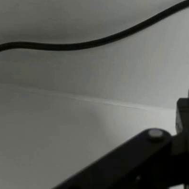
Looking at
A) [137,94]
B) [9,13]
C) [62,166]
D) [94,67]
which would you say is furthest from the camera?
[137,94]

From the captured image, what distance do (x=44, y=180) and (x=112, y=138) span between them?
0.09m

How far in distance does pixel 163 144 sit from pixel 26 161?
0.785 feet

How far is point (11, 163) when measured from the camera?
0.33 m

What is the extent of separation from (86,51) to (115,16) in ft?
0.17

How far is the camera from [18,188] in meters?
0.31

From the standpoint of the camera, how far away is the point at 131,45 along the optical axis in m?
0.33

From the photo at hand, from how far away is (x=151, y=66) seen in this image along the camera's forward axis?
348 mm

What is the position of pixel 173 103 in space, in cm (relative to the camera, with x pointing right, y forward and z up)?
(9.7, 39.1, -1.1)

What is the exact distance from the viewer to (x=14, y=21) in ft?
1.04

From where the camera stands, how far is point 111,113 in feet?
1.26

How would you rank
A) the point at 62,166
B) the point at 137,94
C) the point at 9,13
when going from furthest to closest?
the point at 137,94 > the point at 62,166 > the point at 9,13

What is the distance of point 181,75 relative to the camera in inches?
14.02

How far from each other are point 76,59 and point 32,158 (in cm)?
10.8

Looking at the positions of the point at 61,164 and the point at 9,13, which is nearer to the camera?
the point at 9,13

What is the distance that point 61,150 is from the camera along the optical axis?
0.34 m

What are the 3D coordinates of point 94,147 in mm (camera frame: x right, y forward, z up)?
(1, 352, -56)

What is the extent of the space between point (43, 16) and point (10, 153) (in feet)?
0.44

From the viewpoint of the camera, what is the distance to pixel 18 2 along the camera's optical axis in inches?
11.81

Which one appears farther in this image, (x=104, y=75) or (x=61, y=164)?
(x=104, y=75)

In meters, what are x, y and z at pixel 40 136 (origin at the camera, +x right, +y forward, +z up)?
(-0.054, 0.351, -0.042)

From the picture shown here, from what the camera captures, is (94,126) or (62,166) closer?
(62,166)

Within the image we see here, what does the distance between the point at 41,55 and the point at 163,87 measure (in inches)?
5.50
